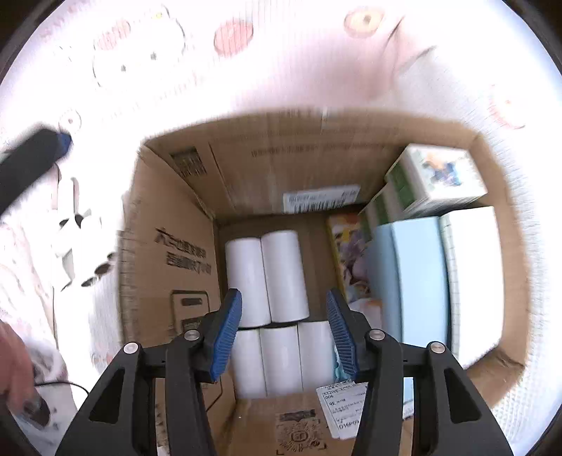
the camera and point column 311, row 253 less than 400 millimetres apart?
yes
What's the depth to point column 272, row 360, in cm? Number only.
25.4
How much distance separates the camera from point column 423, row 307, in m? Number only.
0.162
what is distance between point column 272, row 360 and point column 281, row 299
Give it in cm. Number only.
8.7
